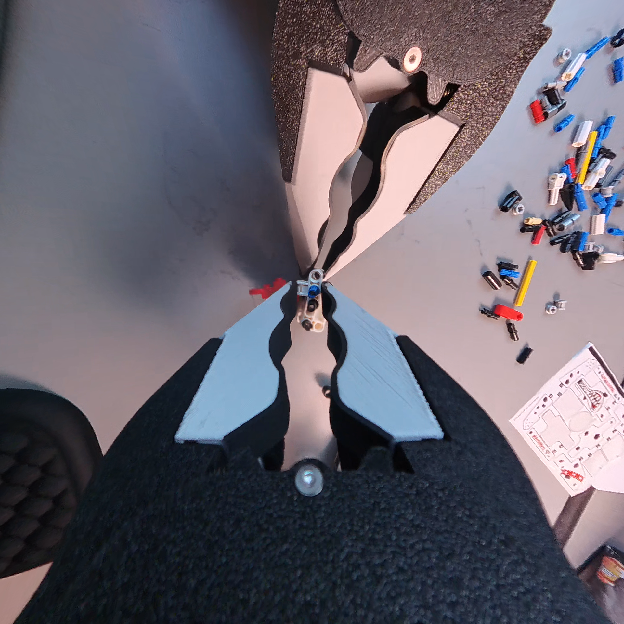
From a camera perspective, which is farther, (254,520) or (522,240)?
(522,240)

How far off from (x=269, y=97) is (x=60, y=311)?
0.191m

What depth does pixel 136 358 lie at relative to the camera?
0.181 m

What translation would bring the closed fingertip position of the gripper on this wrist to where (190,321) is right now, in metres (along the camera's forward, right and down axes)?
(0.031, -0.085, 0.021)

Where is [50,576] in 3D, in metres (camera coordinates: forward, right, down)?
(0.043, -0.043, 0.043)

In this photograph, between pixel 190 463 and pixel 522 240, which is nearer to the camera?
pixel 190 463

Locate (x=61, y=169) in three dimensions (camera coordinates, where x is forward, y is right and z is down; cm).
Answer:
(15.5, -14.8, -8.4)

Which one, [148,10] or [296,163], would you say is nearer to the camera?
[296,163]

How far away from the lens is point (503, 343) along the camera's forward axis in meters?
0.231

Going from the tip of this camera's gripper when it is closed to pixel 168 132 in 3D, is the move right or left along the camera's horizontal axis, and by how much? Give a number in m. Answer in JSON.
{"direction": "left", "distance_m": 0.088}

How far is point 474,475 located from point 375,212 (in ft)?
0.377

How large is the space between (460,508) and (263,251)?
0.168 meters

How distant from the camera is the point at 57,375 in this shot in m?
0.174

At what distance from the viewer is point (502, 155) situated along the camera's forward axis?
201mm

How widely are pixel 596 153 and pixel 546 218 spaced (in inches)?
2.36

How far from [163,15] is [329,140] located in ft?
0.469

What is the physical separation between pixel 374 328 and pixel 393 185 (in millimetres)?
71

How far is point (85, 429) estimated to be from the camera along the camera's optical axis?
0.584 feet

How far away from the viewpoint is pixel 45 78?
0.147m

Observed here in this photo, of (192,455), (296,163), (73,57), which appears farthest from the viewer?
(73,57)

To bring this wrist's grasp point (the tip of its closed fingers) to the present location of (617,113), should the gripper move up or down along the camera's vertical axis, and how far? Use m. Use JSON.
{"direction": "up", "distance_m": 0.146}

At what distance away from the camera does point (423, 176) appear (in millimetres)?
121

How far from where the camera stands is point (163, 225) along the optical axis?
170 millimetres

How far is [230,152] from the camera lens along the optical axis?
0.169 m

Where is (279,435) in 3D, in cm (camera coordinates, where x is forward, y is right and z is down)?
(7.5, -0.9, 3.5)

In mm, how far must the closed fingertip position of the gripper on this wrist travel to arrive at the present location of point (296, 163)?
64

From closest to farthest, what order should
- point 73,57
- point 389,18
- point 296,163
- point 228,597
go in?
point 228,597 → point 389,18 → point 296,163 → point 73,57
